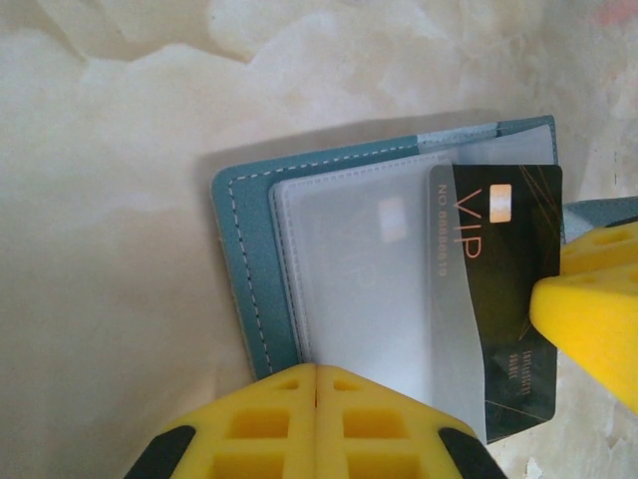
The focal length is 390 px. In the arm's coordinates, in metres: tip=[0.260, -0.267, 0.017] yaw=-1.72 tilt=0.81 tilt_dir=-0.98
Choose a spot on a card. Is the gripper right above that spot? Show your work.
Card: at (508, 300)
Going straight down, the gripper lands at: (302, 380)
Gap right in the picture ≈ 0.060 m
Gap up in the picture ≈ 0.019 m
Picture right, in the arm's axes = (cos(yaw), sin(yaw)) = (cos(-1.72), sin(-1.72)) = (-0.149, -0.989)
Picture up, in the arm's axes = (-sin(yaw), cos(yaw)) = (0.989, -0.149)
Move = gap right × picture right + gap up × picture up = 0.060 × (-0.149, -0.989) + 0.019 × (0.989, -0.149) = (0.010, -0.062) m
Goal = tip + move = (0.260, -0.267) + (0.010, -0.062) = (0.270, -0.329) m
Distance to move = √(0.010² + (-0.062)²) = 0.063 m
Lined up (within 0.02 m)? 0.063 ≥ 0.02, so no
